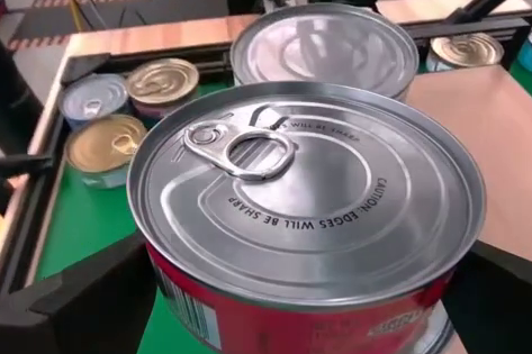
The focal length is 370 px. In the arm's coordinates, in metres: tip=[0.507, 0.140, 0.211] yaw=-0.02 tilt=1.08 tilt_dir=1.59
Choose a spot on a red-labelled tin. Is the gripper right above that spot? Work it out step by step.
Red-labelled tin: pixel (306, 216)
Where the gripper would land: (297, 242)
Error right in the image ≈ 0.001 m
Error up in the image ≈ -0.011 m (measured parallel to the ground, though from here the point appears above the landing spot)
Image right, in the arm's axes = (cos(yaw), sin(yaw)) = (cos(-0.02), sin(-0.02)) = (1.000, -0.020)
Image up, in the arm's axes = (-sin(yaw), cos(yaw)) = (0.020, 1.000)
Move = error right × image right + error up × image up = 0.001 × (1.000, -0.020) + (-0.011) × (0.020, 1.000) = (0.001, -0.011) m
Goal = tip + move = (0.507, 0.140) + (0.001, -0.011) = (0.508, 0.129) m
Distance to move = √(0.001² + (-0.011)²) = 0.011 m
Lined up (within 0.02 m)? 0.011 < 0.02, so yes
